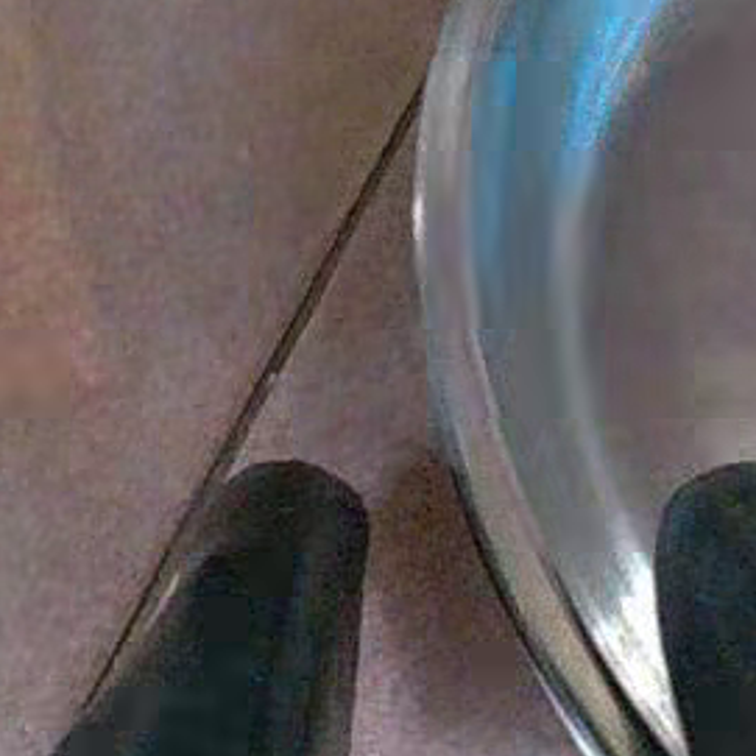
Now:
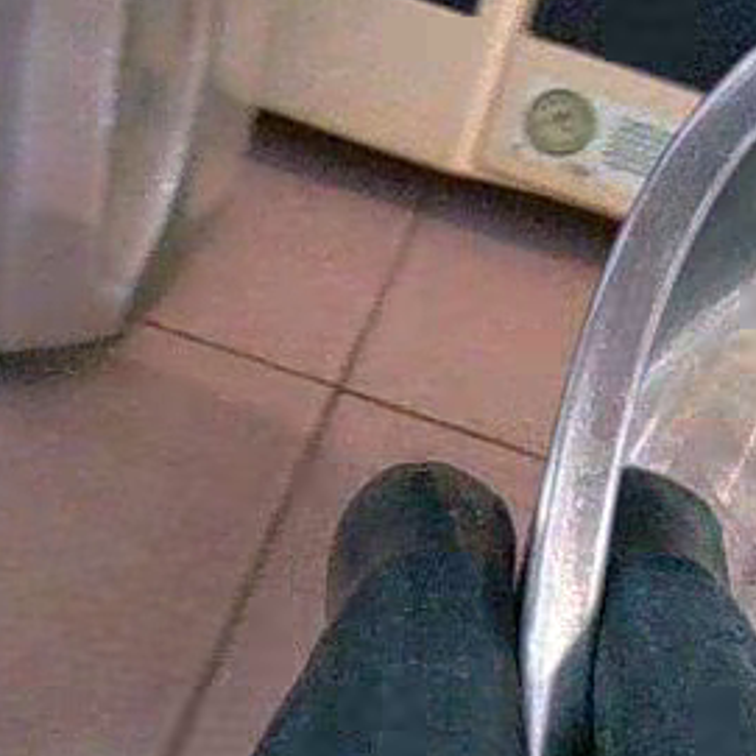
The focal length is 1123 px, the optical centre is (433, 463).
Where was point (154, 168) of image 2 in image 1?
out of view
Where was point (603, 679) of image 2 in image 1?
on the gripper
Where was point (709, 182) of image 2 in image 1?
moved
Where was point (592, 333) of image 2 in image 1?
moved
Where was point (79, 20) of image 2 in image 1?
out of view
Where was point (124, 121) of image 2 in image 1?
out of view
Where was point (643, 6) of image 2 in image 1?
out of view
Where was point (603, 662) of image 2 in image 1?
on the gripper
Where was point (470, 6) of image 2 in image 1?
out of view
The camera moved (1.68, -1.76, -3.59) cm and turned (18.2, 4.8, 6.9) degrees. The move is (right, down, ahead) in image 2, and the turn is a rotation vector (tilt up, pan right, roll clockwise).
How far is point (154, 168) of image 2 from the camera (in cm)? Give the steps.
Match in image 1: out of view, so can't triangulate
Depth ≈ 21.8 cm
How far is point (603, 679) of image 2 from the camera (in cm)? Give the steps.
Match in image 1: it moves with the camera, so can't triangulate
Depth ≈ 6.9 cm
